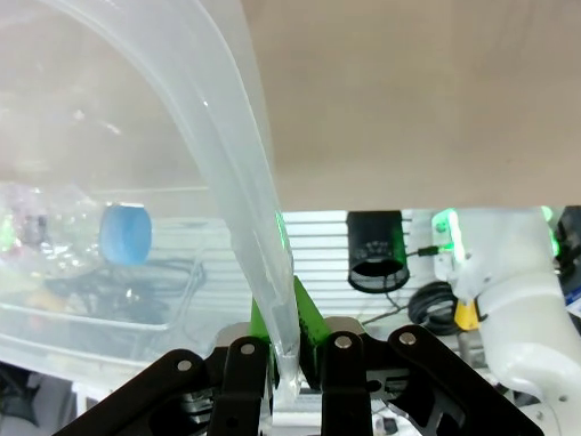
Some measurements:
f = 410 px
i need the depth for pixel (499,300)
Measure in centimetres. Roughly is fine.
41 centimetres.
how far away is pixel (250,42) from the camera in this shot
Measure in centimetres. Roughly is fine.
25 centimetres.
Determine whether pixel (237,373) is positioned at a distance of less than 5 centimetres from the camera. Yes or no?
No.
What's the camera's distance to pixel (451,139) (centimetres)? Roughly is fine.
30 centimetres.
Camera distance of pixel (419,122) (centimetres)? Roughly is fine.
29 centimetres.
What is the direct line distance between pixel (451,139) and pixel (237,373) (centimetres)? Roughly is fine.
26 centimetres.
